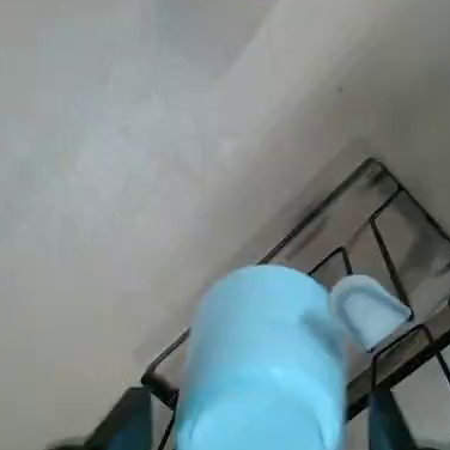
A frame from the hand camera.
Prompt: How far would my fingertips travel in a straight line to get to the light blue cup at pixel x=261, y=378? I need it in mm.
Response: 16

